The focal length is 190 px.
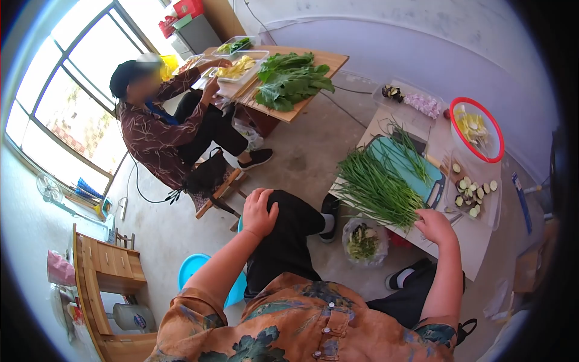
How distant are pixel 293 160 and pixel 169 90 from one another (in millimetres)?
894

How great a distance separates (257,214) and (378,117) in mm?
698

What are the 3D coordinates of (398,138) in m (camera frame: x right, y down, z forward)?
(0.515, -0.156, 0.688)

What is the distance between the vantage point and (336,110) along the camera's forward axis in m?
1.218

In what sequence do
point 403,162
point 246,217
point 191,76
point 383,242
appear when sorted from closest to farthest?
point 246,217 < point 403,162 < point 383,242 < point 191,76

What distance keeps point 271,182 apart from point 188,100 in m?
0.780

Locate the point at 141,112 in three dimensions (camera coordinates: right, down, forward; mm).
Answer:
(-638, -279, 630)

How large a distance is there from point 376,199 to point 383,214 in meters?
0.063

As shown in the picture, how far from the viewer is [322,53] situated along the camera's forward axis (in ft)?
2.679

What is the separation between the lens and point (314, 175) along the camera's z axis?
107.1 centimetres

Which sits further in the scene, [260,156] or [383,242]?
[260,156]

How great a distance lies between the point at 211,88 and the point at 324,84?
1.850ft

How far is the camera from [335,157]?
41.79 inches

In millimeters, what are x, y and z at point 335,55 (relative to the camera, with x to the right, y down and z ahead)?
(279, -611, 788)

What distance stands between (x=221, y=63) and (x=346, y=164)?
0.956m

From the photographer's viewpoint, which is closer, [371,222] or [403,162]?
[403,162]

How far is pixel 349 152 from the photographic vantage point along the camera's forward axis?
0.760m

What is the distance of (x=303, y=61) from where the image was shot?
0.772 m

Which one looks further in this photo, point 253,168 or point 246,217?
point 253,168

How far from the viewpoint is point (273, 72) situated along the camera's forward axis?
704 millimetres

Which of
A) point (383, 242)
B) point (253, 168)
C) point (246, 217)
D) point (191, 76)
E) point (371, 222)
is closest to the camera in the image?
point (246, 217)

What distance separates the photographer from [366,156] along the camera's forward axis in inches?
27.67

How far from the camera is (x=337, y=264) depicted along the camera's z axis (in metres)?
0.827
